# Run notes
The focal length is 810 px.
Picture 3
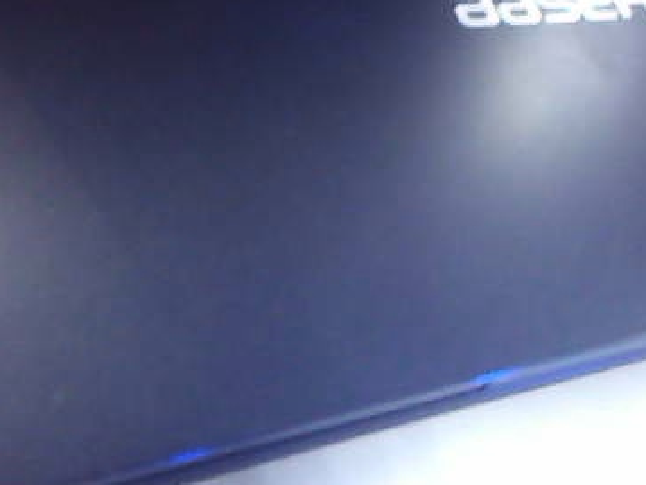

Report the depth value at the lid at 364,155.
14.7cm

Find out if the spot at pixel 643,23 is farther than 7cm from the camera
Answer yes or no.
Yes

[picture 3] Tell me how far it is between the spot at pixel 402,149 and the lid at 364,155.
0.8cm

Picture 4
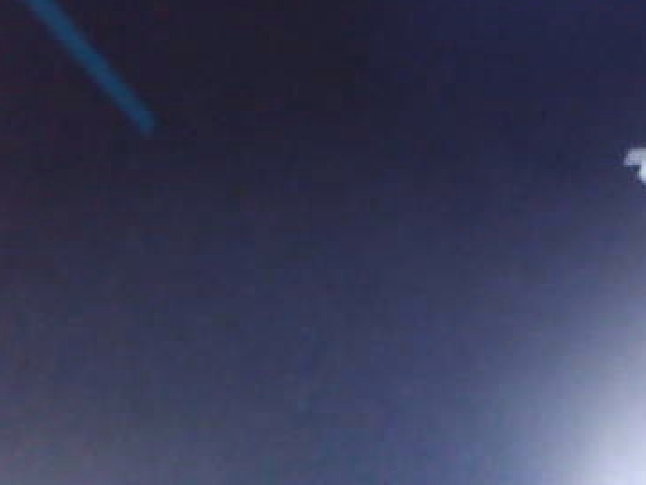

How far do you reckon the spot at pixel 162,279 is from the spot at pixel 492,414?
7.5cm

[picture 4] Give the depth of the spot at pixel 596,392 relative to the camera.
17.6cm

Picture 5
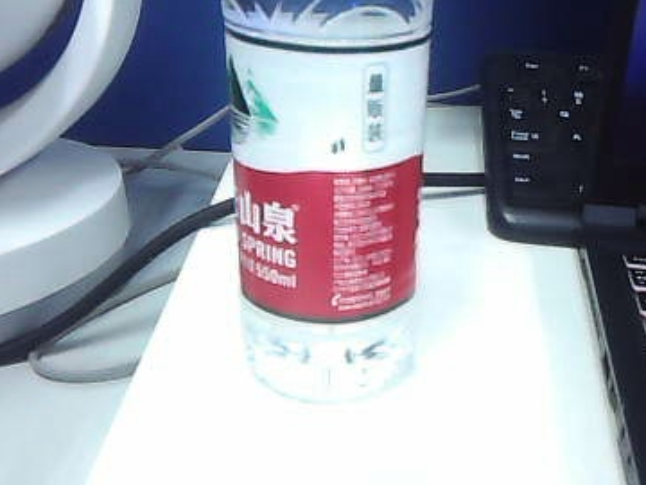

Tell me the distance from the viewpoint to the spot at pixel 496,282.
35.5cm

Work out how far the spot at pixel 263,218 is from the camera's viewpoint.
25.7cm

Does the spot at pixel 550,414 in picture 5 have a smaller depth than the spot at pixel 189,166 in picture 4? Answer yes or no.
No

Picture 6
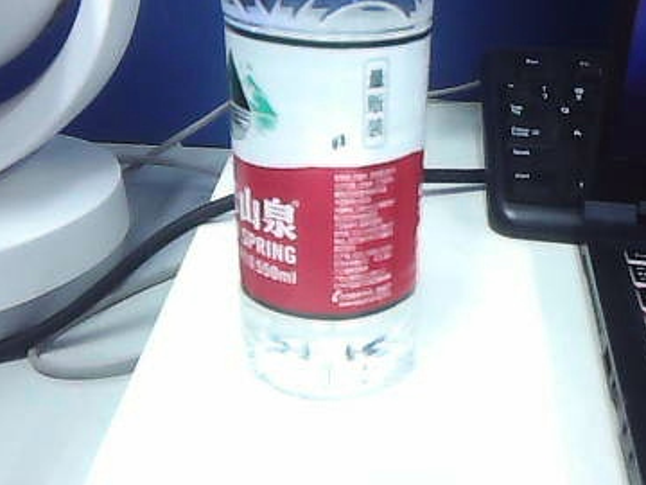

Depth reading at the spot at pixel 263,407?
27.9cm

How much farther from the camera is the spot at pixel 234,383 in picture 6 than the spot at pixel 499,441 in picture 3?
14.6cm

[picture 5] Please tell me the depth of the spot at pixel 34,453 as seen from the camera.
33.5cm

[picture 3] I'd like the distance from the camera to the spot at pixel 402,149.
14.9cm

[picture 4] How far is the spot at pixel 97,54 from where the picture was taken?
21.4cm

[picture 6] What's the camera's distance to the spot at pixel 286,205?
25.0cm

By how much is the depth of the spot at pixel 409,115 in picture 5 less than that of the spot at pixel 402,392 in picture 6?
3.8cm

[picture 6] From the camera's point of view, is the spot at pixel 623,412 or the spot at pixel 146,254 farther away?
The spot at pixel 146,254

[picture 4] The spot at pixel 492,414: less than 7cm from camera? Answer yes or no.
No

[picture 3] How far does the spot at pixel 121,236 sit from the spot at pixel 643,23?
12.8cm

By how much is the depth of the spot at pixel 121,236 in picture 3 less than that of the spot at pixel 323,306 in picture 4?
4.9cm

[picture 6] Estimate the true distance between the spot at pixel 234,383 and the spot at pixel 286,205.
7.6cm

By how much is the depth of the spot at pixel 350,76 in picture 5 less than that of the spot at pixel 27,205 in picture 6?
19.4cm

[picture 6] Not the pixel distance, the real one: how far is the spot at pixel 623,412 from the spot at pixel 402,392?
7.5cm

